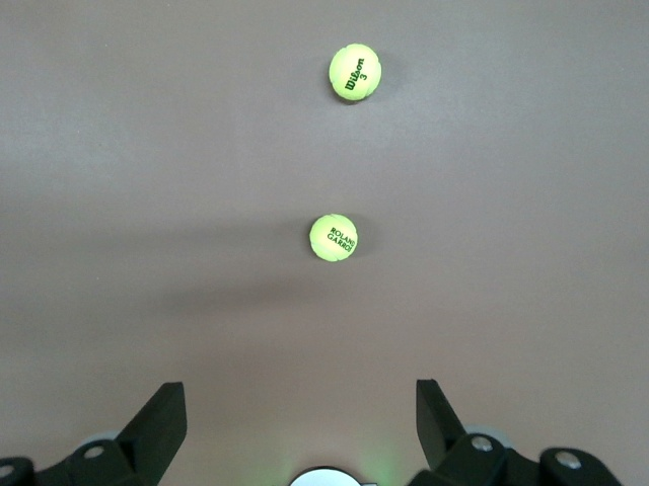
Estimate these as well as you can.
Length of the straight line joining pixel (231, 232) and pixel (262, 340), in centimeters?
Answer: 18.5 centimeters
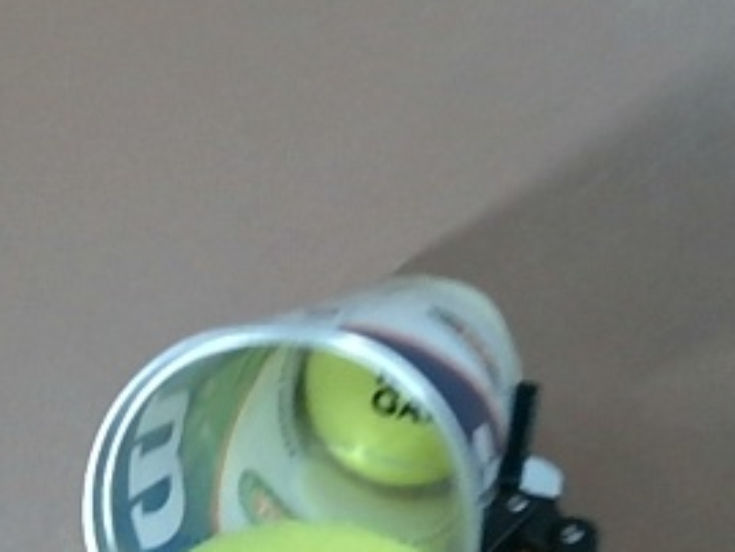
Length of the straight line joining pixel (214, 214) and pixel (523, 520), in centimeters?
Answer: 17.0 centimeters
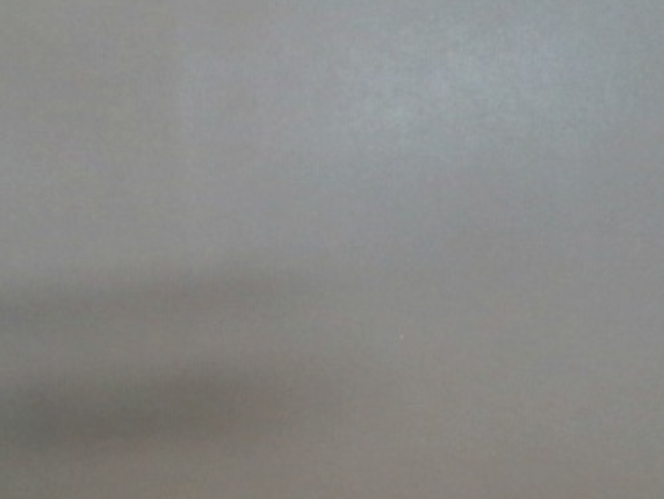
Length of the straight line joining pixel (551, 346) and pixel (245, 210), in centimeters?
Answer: 26.2 centimeters
